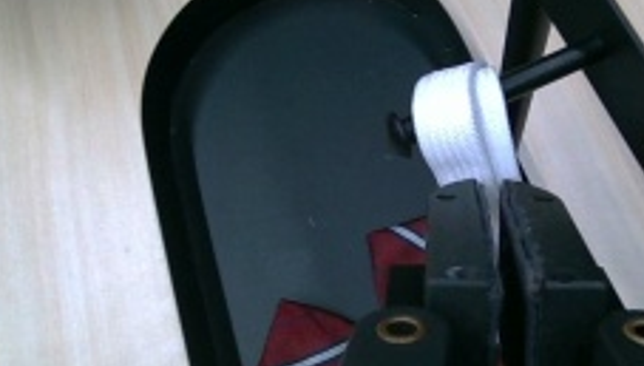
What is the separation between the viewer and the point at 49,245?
315mm

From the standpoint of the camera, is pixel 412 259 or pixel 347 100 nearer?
pixel 412 259

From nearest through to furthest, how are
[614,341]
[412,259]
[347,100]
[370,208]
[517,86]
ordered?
[614,341] → [517,86] → [412,259] → [370,208] → [347,100]

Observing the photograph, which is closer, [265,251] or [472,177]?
[472,177]

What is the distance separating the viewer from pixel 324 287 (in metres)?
0.28

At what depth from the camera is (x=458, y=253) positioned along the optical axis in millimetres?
77

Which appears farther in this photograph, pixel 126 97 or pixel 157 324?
pixel 126 97

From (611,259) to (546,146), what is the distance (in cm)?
6.4

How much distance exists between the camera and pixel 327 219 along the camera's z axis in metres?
0.29

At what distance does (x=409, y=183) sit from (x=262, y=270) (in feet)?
0.26

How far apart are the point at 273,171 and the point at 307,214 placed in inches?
1.11

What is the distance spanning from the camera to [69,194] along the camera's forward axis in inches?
12.75

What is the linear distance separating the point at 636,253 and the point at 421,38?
15.3 centimetres

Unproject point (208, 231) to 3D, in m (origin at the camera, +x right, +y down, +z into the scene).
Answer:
(-0.051, 0.023, 0.302)

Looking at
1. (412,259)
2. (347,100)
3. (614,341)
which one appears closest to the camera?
(614,341)

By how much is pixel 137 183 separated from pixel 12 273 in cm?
6.8

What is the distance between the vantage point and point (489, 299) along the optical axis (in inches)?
2.78

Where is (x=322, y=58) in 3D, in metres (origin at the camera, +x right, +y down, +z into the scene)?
(0.001, -0.065, 0.327)

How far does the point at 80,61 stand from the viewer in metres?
0.35

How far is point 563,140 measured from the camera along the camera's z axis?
29.2 cm

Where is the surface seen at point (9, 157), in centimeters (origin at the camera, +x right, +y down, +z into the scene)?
(-15.3, -1.3, 33.7)

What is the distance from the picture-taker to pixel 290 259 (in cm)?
28.9

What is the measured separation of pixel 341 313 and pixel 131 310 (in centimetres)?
9.6
